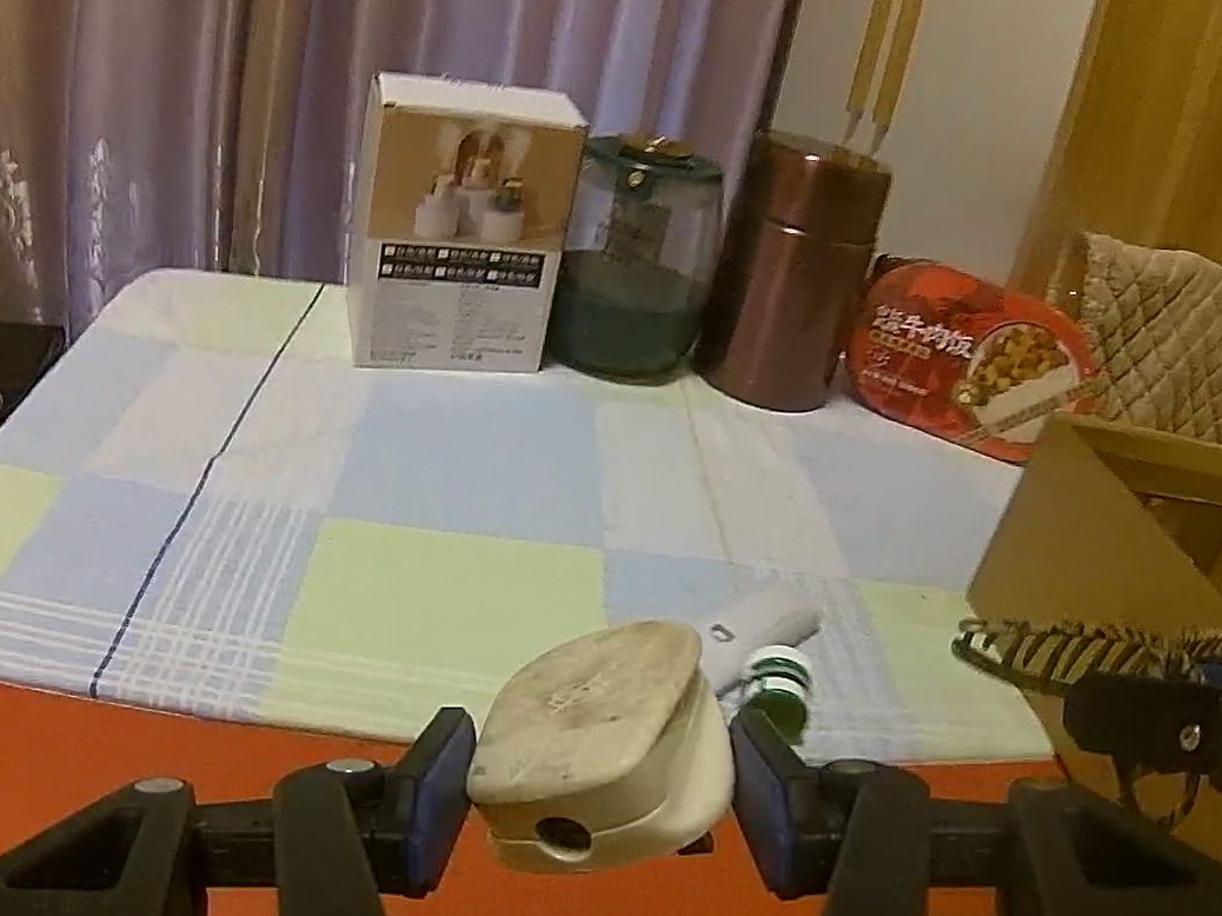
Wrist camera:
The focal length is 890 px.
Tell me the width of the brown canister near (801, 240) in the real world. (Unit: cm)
Roughly 10.5cm.
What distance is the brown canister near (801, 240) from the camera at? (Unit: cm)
Roughly 58.5cm.
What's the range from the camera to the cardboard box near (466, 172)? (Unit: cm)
Roughly 51.2cm.
